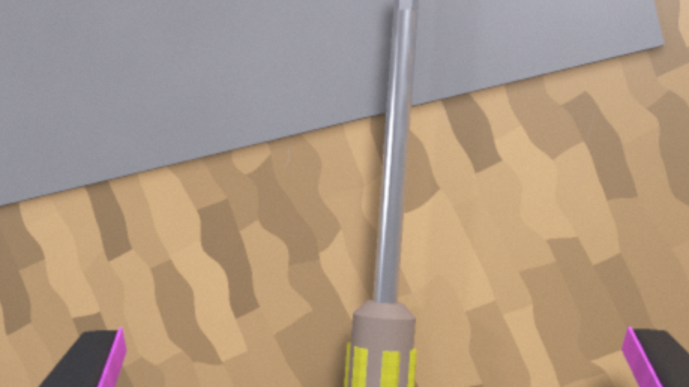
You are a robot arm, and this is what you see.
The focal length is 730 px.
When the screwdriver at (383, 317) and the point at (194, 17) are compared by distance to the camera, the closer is the screwdriver at (383, 317).
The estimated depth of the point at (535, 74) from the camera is 17.2 cm.
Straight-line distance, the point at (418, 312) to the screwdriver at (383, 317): 1.7 cm.
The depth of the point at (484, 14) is 17.4 cm.
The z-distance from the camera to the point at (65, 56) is 18.8 cm.
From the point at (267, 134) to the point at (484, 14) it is 5.9 cm.
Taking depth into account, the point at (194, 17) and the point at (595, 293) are 11.7 cm apart.
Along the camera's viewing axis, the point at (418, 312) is 17.3 cm out.
